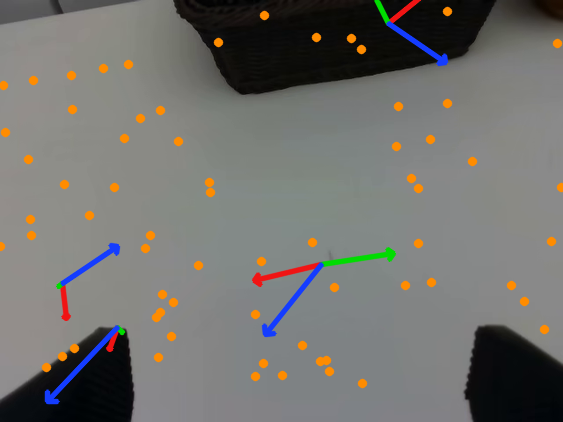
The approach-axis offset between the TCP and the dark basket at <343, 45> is 39 cm.
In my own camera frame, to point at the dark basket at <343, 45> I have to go up.
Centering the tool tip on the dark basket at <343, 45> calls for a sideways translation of 5 cm to the right.
